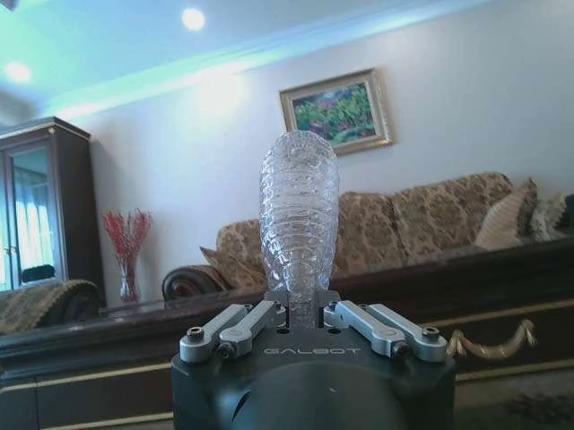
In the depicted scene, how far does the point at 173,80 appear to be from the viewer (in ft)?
10.464

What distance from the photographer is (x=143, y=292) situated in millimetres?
2978

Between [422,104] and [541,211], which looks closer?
[541,211]

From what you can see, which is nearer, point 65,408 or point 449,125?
point 65,408

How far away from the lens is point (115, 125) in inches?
127.76

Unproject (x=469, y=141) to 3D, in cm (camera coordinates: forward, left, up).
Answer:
(267.6, -143.1, 59.0)

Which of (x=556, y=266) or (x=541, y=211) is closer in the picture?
(x=556, y=266)

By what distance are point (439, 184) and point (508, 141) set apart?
756 millimetres

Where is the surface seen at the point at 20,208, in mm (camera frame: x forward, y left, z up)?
(2840, 2145, 78)

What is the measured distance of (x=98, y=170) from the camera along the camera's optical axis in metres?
3.213

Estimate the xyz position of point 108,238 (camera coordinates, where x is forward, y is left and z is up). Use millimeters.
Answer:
(3101, 1550, -186)

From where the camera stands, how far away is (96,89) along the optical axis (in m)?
3.276

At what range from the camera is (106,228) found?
2.832 meters

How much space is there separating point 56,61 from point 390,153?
9.301 feet

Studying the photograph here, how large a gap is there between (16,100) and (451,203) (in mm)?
3893

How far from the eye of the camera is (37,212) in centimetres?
282.6

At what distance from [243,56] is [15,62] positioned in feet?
6.013

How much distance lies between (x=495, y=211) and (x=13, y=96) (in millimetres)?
4051

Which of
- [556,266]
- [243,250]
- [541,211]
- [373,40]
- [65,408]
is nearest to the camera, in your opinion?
[556,266]

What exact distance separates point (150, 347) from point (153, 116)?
114.58 inches

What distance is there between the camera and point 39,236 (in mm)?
2802

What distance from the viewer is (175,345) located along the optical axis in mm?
678

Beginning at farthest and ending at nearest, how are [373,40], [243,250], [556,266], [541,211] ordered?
[373,40], [243,250], [541,211], [556,266]
